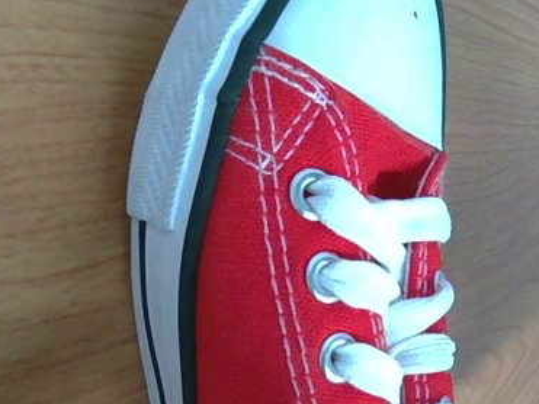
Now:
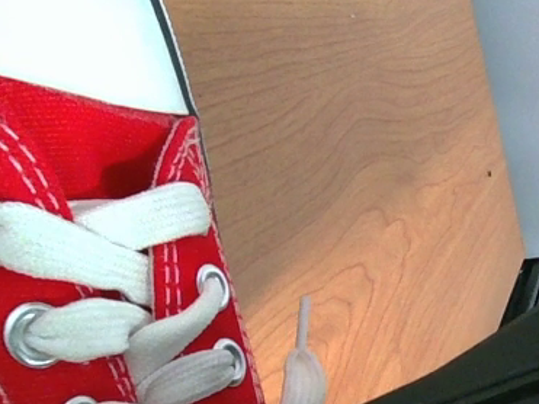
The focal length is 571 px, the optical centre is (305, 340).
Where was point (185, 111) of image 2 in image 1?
[441, 148]
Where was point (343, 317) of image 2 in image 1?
[492, 370]
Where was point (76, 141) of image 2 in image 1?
[373, 150]
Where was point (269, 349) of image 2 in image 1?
hidden
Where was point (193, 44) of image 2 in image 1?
hidden
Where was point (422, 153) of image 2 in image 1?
out of view
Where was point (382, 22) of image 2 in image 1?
out of view
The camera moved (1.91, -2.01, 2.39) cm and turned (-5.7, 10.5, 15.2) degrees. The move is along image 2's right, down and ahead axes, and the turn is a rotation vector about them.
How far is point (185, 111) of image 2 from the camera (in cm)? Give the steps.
In image 1: (441, 148)
Lens distortion: small
Without the rotation = (441, 148) rotated by (5.7, -10.5, -15.2) degrees = (275, 71)
Shift in x = 275 - 185 = 90 px
Pixels from centre = 275 - 305 = -30 px
Depth = (focal length * move right - pixels from centre * move ahead) / shift = (571 * 1.91 - (-30) * 2.39) / 90 = (1090.61 - (-71.7)) / 90 = 1162.31 / 90 = 12.9 cm
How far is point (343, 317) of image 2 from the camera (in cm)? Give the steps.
In image 1: (492, 370)
Lens distortion: small
Without the rotation = (492, 370) rotated by (5.7, -10.5, -15.2) degrees = (377, 279)
Shift in y = 279 - 317 = -38 px
Pixels from centre = 279 - 340 = -61 px
Depth = (focal length * move down - pixels from centre * move ahead) / shift = (571 * (-2.01) - (-61) * 2.39) / (-38) = (-1147.71 - (-145.79)) / (-38) = -1001.92 / (-38) = 26.4 cm
